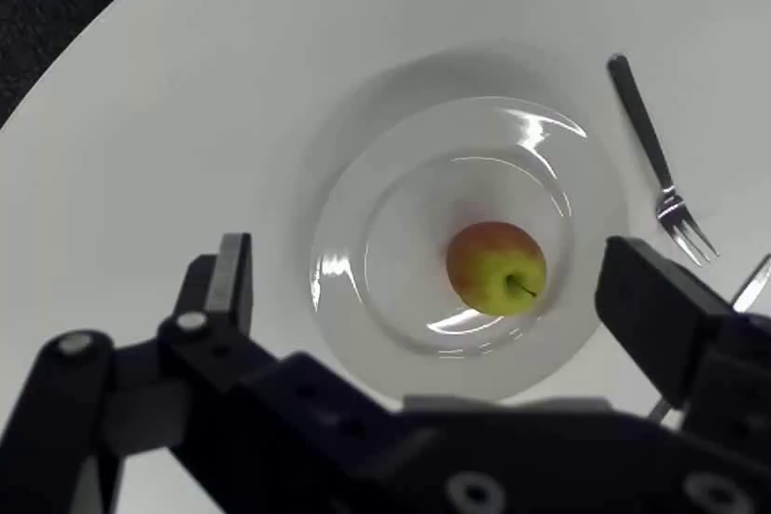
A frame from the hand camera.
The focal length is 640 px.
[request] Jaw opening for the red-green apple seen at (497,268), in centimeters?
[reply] 6.8 cm.
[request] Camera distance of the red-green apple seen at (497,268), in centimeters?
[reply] 43.5 cm.
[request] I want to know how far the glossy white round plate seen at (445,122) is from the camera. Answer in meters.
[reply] 0.458 m.
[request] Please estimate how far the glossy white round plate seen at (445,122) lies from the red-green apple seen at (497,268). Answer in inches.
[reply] 4.3 in.
